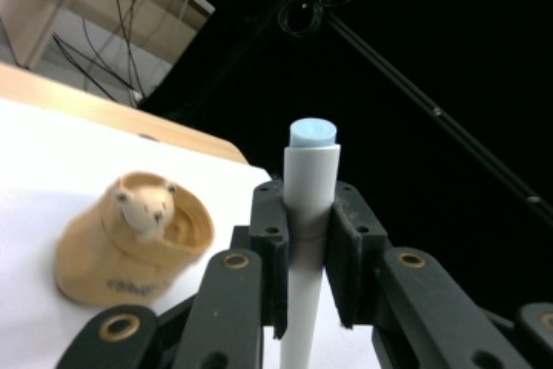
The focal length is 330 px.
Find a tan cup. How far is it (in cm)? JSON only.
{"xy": [115, 271], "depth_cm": 20.6}
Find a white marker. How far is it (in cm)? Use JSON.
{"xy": [312, 152], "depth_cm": 8.6}
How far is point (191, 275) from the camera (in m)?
0.31
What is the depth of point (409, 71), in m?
1.10
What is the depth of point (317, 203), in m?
0.09
